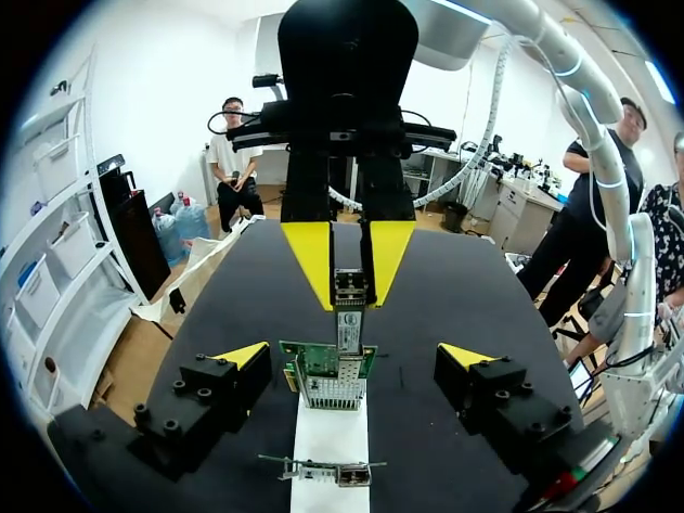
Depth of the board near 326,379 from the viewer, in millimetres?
about 164 mm
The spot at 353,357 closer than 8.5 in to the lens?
yep
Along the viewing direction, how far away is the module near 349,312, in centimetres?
about 10 cm
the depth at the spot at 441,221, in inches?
about 90 in
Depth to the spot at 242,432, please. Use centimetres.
about 19 cm
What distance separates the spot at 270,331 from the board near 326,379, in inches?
about 7 in
